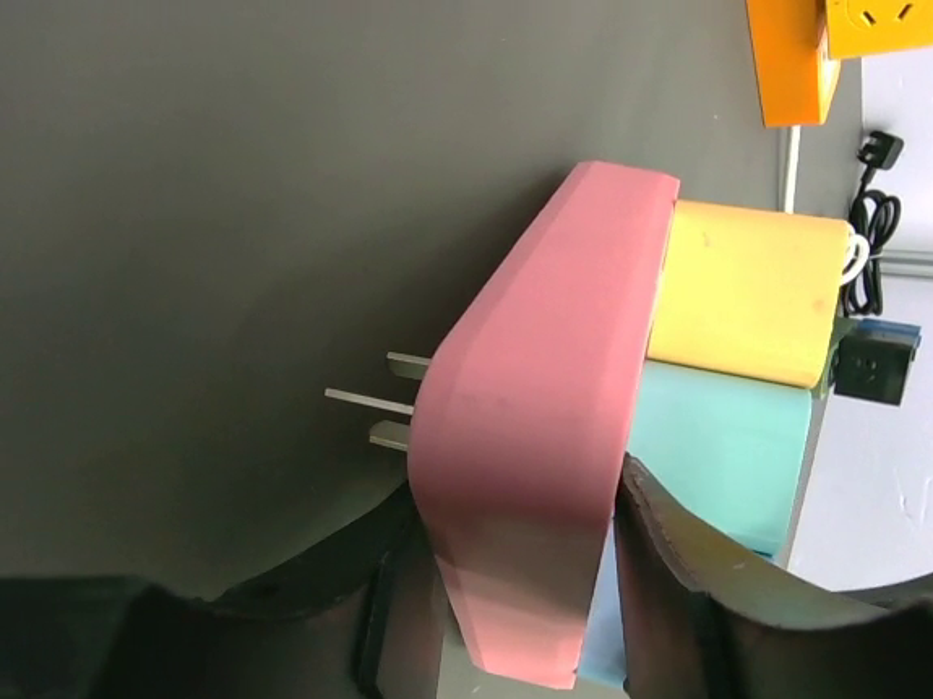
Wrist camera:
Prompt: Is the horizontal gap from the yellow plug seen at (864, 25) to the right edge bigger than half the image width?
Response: No.

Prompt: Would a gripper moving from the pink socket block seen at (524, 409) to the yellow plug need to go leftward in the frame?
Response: No.

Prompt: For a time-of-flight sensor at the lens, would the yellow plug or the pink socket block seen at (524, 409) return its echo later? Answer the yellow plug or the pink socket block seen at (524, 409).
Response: The yellow plug.

